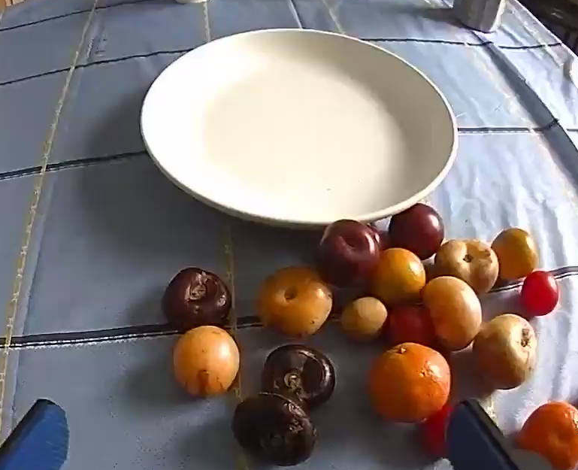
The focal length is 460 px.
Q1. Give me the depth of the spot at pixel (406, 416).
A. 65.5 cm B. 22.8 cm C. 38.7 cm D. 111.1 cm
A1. B.

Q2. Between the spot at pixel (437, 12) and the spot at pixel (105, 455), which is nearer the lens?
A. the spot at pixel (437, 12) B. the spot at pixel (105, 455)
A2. B.

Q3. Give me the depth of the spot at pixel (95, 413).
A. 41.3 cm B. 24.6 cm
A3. B.

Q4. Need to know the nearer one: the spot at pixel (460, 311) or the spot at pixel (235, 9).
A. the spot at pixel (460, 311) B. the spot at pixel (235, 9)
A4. A.

